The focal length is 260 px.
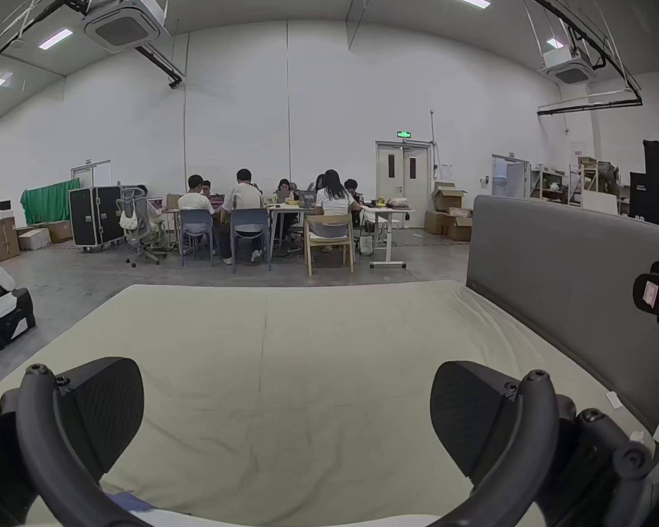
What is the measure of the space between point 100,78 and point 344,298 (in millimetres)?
8715

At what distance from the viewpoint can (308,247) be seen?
10.097ft

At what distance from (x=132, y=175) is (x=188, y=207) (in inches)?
157.57

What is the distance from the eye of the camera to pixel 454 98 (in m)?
5.534

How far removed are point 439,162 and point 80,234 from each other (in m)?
8.399

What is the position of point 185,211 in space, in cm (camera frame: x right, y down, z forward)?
(-189.8, -67.4, 300.4)

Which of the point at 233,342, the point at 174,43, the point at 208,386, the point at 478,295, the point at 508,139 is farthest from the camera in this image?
the point at 508,139

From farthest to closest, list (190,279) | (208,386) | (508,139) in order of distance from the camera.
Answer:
(508,139), (190,279), (208,386)

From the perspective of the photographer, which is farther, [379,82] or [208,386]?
[379,82]

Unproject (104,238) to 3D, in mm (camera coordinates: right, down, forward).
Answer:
(-4381, -390, 3716)

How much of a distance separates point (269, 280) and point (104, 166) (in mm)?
6296

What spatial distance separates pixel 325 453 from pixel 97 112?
8.627m

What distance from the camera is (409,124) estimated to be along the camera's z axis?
5.636 metres

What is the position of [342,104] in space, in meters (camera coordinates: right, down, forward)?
(0.414, -3.704, 5.287)

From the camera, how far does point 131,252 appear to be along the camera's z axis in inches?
147.27

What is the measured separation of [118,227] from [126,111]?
10.998ft

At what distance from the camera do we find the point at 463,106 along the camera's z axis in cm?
562.9

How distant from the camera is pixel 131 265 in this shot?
3.047m

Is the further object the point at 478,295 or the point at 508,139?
the point at 508,139

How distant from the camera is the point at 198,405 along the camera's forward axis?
1.802ft

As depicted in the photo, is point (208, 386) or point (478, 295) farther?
point (478, 295)

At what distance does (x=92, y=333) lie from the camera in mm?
722

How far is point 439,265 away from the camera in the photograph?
353.3 centimetres
